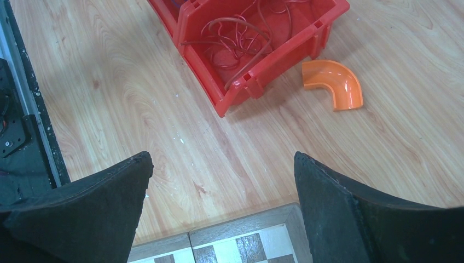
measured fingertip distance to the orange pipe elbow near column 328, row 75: 0.21 m.
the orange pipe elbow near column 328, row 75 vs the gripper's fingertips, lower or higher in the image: Higher.
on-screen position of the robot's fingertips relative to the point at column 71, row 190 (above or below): Above.
